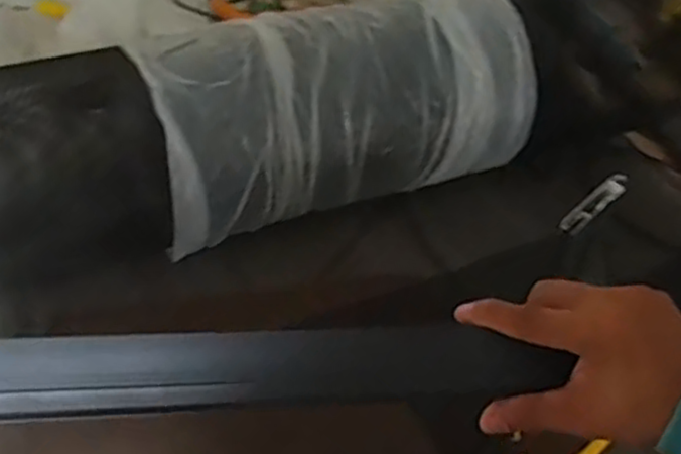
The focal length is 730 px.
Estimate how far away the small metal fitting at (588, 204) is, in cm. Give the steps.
Edges: (562, 232), (626, 175)
Actual span ≈ 6.9 cm
Span in the image = √((626 − 562)² + (232 − 175)²) = 86 px
Depth = focal length × actual span / span in the image = 730 × 6.9 / 86 = 58.6 cm
